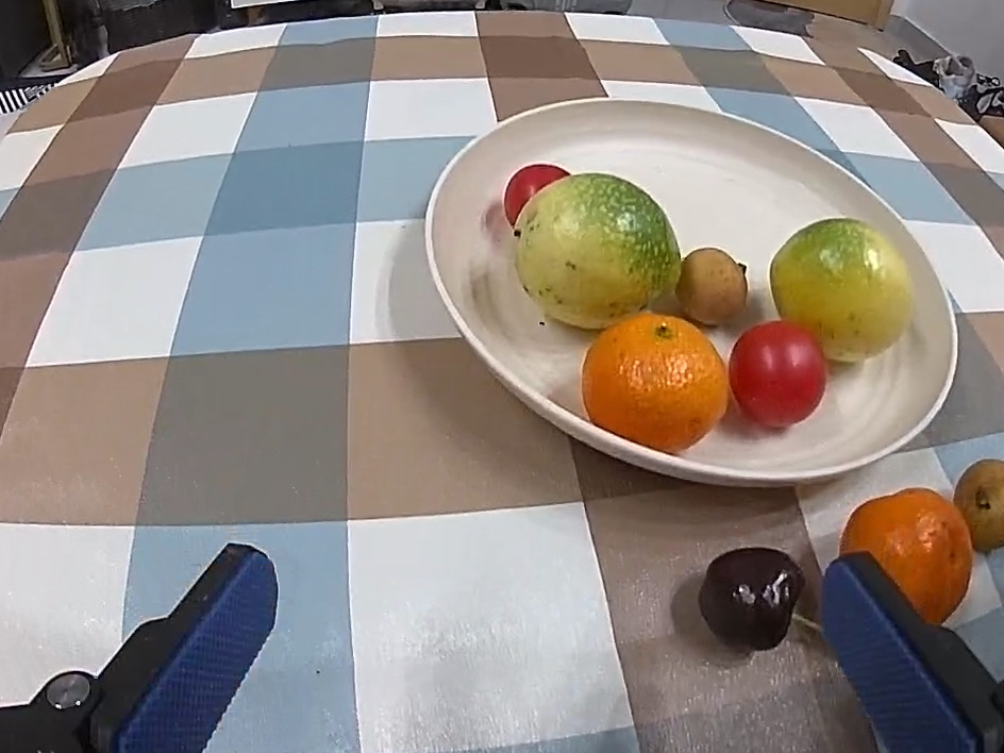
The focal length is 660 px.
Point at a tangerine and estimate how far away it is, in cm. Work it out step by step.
Position in the image: (656, 384)
Endpoints: (585, 356), (727, 403)
Size in the image = √((727 − 585)² + (403 − 356)²) = 150 px
Physical size ≈ 4.7 cm
Distance from the camera = focal length × physical size ÷ size in the image = 660 × 4.7 ÷ 150 = 20.7 cm
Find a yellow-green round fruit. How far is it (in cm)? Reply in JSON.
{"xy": [839, 279], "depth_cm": 21.9}
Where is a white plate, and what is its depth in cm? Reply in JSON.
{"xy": [733, 183], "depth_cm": 32.0}
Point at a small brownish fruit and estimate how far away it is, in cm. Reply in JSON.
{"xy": [992, 495], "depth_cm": 19.1}
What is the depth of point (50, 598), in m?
0.158
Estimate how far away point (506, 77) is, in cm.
39.7
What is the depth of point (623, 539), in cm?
20.1
